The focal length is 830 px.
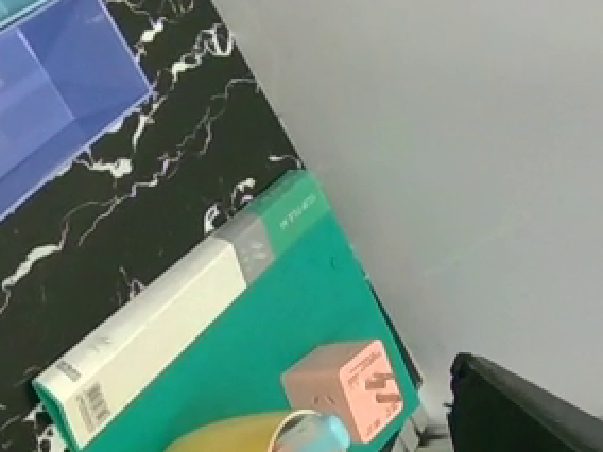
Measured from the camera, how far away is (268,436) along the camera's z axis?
0.461 m

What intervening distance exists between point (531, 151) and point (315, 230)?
6.91 inches

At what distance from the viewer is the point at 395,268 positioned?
74.9cm

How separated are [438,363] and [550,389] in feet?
0.332

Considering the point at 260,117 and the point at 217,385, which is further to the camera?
the point at 260,117

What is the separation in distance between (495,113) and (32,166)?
0.344m

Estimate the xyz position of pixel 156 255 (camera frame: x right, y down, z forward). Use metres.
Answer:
(-0.100, 0.020, 0.562)

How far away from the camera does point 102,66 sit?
0.491 meters

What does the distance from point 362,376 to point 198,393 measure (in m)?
0.126

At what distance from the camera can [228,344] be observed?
587 mm

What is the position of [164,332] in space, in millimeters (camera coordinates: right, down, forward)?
(-90, 70, 540)

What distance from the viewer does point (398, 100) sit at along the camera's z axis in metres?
0.658

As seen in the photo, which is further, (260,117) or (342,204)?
(342,204)

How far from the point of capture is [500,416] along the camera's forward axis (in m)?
0.125

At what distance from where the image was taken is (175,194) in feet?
1.938

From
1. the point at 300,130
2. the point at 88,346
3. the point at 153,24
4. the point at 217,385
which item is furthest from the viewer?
the point at 300,130

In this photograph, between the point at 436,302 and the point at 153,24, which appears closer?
the point at 153,24

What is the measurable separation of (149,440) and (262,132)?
0.281 m

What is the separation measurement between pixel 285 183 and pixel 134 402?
24.1cm

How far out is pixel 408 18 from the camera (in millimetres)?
617

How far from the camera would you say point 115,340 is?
0.507m

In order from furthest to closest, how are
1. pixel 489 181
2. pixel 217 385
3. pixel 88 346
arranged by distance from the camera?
pixel 489 181
pixel 217 385
pixel 88 346

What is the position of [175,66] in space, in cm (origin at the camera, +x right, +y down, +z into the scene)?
(-9.5, -11.9, 62.1)
